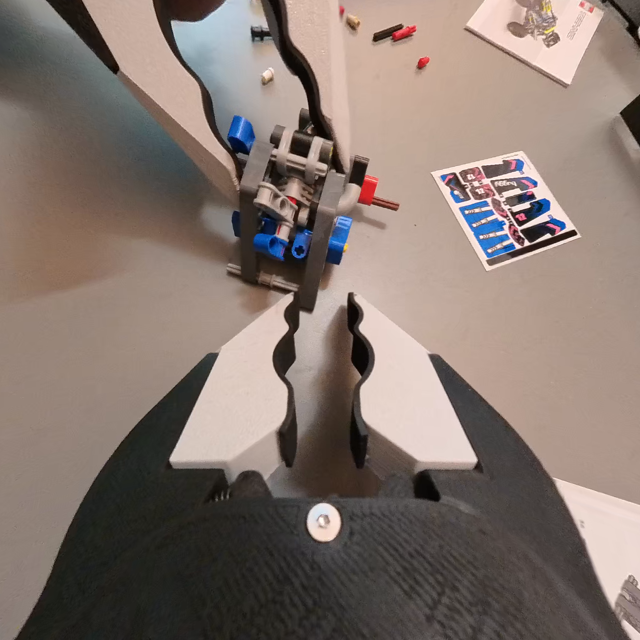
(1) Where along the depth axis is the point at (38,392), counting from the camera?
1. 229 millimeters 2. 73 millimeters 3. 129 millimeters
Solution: 3. 129 millimeters
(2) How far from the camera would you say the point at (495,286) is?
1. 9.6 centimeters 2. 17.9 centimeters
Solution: 2. 17.9 centimeters
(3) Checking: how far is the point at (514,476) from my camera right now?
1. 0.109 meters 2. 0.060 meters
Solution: 2. 0.060 meters
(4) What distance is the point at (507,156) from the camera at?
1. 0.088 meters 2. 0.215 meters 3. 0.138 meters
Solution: 2. 0.215 meters
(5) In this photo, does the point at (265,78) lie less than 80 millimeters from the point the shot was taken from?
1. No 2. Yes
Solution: 1. No
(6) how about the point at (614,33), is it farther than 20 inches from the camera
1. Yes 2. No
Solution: 2. No
